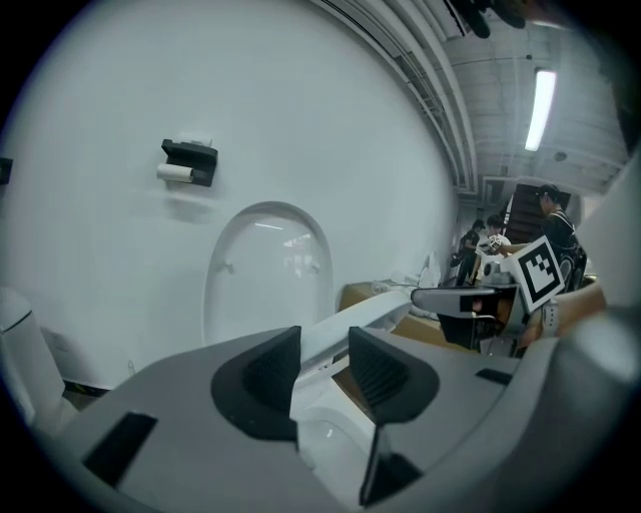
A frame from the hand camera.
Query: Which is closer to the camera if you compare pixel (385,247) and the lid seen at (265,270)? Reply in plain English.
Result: The lid seen at (265,270), by the look of it.
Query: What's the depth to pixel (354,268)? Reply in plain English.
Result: I'd say 91.8 centimetres.
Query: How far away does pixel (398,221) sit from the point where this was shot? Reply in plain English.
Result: About 114.4 centimetres from the camera.
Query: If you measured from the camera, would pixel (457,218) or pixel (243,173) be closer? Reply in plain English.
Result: The nearer one is pixel (243,173).
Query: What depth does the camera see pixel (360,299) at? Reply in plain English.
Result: Maybe 79.7 centimetres.
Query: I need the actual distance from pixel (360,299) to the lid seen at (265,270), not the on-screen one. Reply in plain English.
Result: Somewhere around 58.1 centimetres.
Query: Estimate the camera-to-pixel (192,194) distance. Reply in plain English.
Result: Around 38.1 centimetres.
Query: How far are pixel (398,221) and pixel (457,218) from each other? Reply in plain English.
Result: That's roughly 359.1 centimetres.
